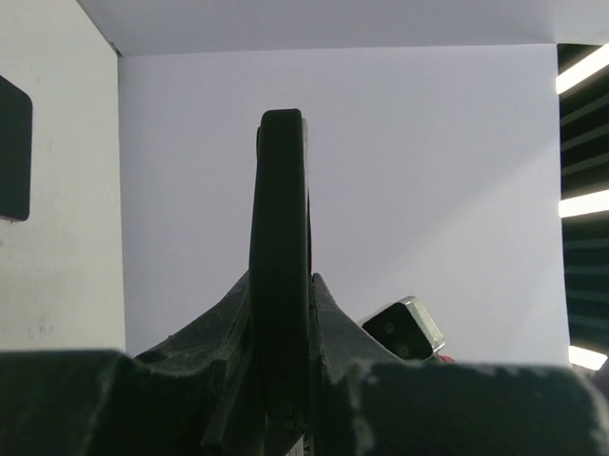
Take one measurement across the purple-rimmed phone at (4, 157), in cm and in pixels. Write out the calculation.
Actual size ≈ 14.7 cm
Opposite edges: (3, 217), (6, 80)
Size in pixels = √((6 − 3)² + (217 − 80)²) = 137 px
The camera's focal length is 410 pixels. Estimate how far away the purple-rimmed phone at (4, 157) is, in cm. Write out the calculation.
Distance from the camera = focal length × actual size ÷ size in pixels = 410 × 14.7 ÷ 137 = 44.0 cm
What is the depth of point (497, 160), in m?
0.888
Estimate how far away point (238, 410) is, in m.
0.072
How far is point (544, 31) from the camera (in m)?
0.829
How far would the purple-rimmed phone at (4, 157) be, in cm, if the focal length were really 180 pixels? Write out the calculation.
Distance from the camera = focal length × actual size ÷ size in pixels = 180 × 14.7 ÷ 137 = 19.3 cm
